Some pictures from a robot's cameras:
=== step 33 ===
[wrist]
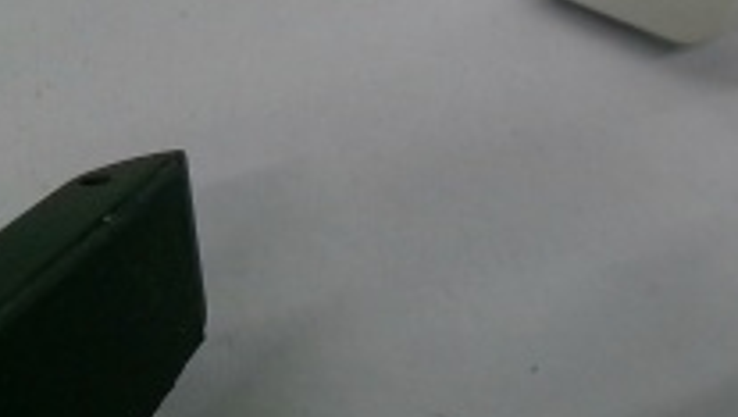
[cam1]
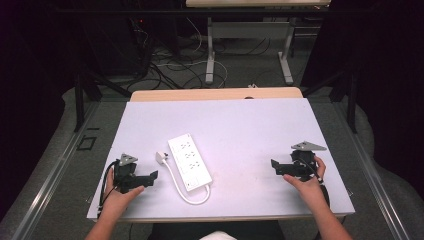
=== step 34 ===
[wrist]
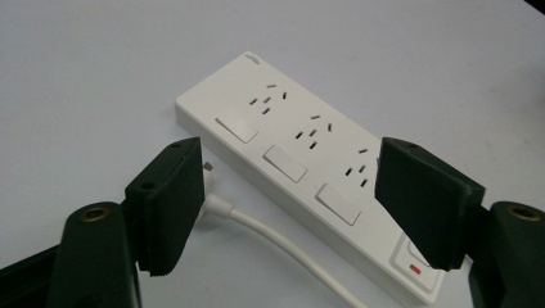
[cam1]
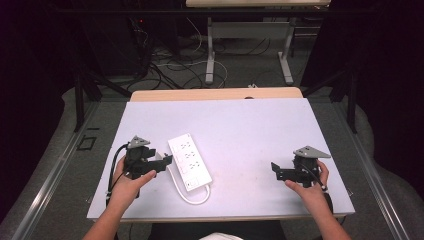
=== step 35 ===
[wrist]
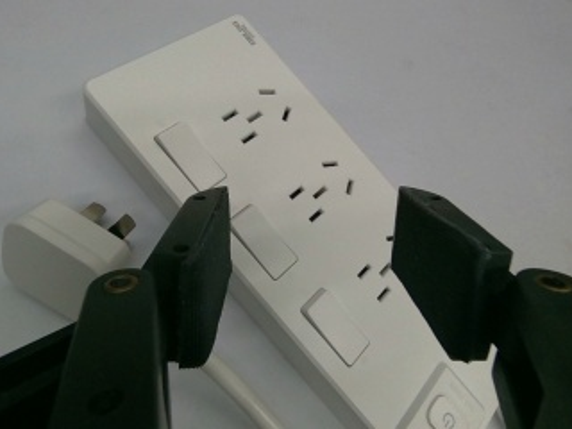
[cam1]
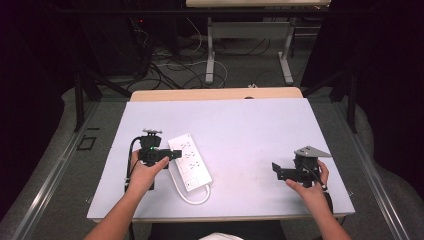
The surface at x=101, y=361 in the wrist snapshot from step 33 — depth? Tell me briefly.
7.7 cm or so.
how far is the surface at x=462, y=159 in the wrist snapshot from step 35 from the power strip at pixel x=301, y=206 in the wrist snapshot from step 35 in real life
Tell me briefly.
Straight line: 13.1 cm.
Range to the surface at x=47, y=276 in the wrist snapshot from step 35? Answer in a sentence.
I'd estimate 12.6 cm.
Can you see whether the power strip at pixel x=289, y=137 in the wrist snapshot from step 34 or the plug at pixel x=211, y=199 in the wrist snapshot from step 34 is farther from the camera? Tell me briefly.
Farther: the power strip
